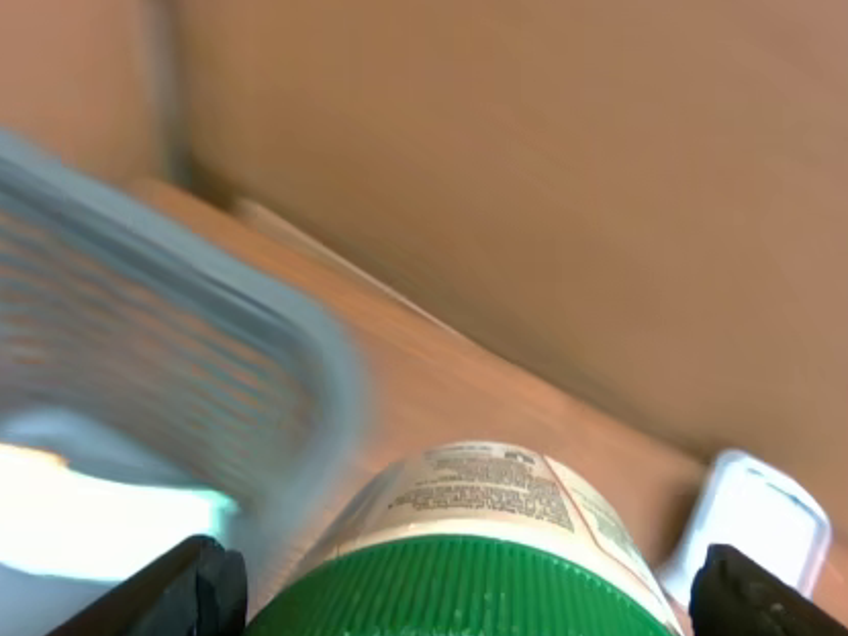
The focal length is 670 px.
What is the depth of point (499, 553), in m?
0.08
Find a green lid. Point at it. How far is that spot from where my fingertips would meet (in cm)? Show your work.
Where the fingertips would meet: pixel (449, 576), depth ≈ 9.5 cm
Green lid: pixel (438, 622), depth ≈ 6.8 cm
Forward = object depth − fingertip depth = 6.8 − 9.5 = -2.7 cm
Right of the fingertips ≈ -0.1 cm
Down from the fingertips ≈ -0.5 cm
Straight-line distance = √(forward² + right² + down²) = √((-2.7)² + (-0.1)² + (-0.5)²) = 2.7 cm
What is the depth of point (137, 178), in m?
0.71
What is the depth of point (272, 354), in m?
0.34
